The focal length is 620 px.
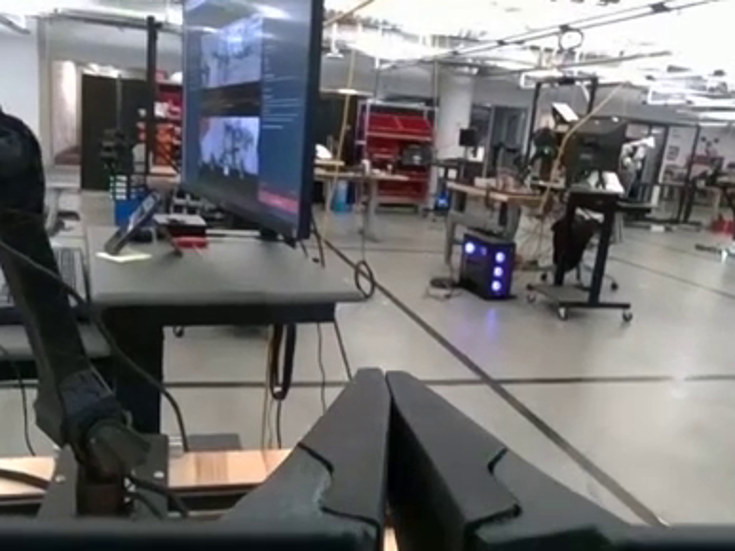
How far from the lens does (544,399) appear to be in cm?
323.9

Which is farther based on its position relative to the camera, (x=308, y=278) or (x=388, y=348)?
(x=388, y=348)

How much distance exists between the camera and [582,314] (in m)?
4.804

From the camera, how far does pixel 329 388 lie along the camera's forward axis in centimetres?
300.4

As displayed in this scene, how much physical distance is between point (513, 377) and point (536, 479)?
139.24 inches

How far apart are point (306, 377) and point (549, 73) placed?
3710mm

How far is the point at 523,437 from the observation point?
2.792m

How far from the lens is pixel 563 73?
5.385 m

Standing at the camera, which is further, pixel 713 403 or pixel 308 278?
pixel 713 403

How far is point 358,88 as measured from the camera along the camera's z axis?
17.499ft

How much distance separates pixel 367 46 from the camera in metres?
5.132

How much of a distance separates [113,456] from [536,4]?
5367 mm

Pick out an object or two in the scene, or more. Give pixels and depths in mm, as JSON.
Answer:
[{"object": "monitor", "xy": [255, 88], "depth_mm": 980}]

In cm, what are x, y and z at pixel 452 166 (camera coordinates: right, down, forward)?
(76.2, -98.4, 566.2)

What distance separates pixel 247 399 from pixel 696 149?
15.832ft

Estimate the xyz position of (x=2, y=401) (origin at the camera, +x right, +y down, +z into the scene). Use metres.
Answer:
(-1.524, 0.528, 2.458)

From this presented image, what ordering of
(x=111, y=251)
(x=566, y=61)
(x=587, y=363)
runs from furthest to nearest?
1. (x=566, y=61)
2. (x=587, y=363)
3. (x=111, y=251)

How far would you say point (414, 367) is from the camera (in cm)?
345.7
